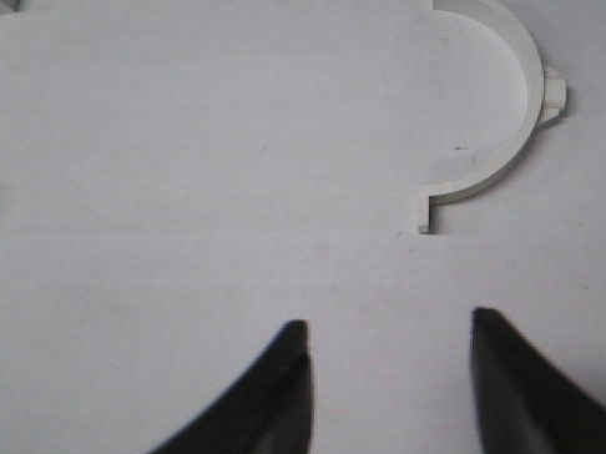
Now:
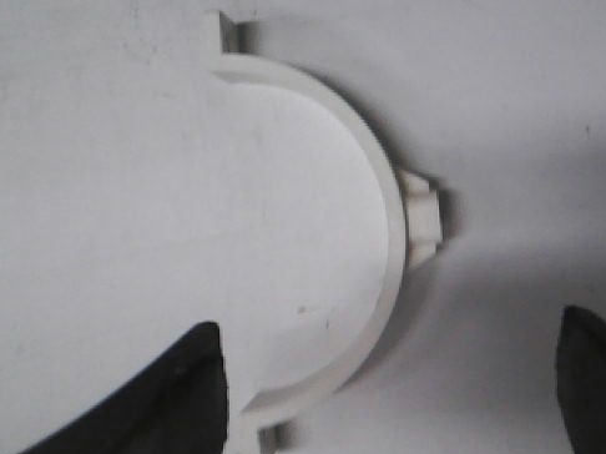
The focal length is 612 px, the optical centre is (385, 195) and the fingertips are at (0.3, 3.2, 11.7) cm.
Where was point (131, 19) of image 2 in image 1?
out of view
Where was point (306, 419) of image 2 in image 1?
[451, 216]
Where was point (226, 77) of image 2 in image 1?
[434, 3]
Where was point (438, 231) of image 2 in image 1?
[563, 100]
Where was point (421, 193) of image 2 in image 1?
[555, 77]
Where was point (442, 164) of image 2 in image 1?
[566, 70]
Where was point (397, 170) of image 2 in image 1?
[540, 63]
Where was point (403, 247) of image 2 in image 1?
[539, 107]
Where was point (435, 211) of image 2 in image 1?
[564, 88]
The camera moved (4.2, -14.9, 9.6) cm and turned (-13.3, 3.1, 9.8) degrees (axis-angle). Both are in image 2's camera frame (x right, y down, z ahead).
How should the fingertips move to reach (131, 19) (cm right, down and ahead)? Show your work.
Match in image 1: out of view, so can't triangulate
Depth ≈ 23.6 cm
Right of the camera = (x - centre x) × depth / focal length = (131 - 385) × 23.6 / 612 = -9.8 cm
Down from the camera = (y - centre y) × depth / focal length = (19 - 195) × 23.6 / 612 = -6.8 cm
From the fingertips = (right, down, depth) - fingertips = (-9.8, -6.8, 23.6) - (0.3, 3.2, 11.7) = (-10.1, -10.0, 11.9) cm
Between the fingers? no
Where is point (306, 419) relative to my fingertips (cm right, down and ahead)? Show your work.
Match in image 1: (451, 216)
Lens distortion: small
With the camera's turn undone = (451, 216) rotated by (13.3, -3.1, -9.8) degrees = (409, 64)
Shift in y = 64 - 419 = -355 px
Pixels from centre = 64 - 195 = -131 px
Depth = (focal length × move down - pixels from centre × move ahead) / shift = (612 × (-14.9) - (-131) × 9.6) / (-355) = (-9118.8 - (-1257.6)) / (-355) = -7861.2 / (-355) = 22.1 cm
Right of the camera = (x - centre x) × depth / focal length = (306 - 385) × 22.1 / 612 = -2.9 cm
Down from the camera = (y - centre y) × depth / focal length = (419 - 195) × 22.1 / 612 = 8.1 cm
From the fingertips = (right, down, depth) - fingertips = (-2.9, 8.1, 22.1) - (0.3, 3.2, 11.7) = (-3.2, 4.9, 10.4) cm
Between the fingers? no
